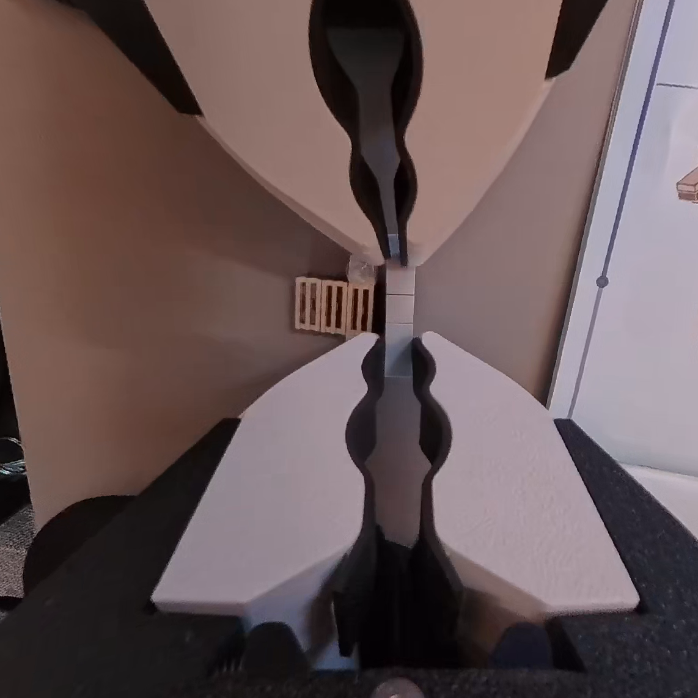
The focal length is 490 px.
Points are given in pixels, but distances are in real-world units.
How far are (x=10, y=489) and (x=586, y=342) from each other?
514 mm

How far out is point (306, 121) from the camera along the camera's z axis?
8.9 cm

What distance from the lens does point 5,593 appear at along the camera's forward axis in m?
1.36

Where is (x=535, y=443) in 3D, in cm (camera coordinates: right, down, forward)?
(3.5, 1.8, 8.6)

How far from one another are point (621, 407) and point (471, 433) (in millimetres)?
79

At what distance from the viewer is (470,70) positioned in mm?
80

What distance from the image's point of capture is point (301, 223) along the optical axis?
155 mm

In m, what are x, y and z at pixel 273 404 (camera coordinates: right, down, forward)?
(-0.014, 0.012, 0.101)

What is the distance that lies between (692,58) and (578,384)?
0.09 metres

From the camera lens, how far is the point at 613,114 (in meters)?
0.12

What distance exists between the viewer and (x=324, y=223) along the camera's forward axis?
0.360 feet

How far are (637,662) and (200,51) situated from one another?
4.07 inches

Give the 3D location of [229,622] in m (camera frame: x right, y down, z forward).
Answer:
(-0.015, 0.035, 0.063)

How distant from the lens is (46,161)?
0.17m

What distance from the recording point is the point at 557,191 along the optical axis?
0.13 m

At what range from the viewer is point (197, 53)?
81mm
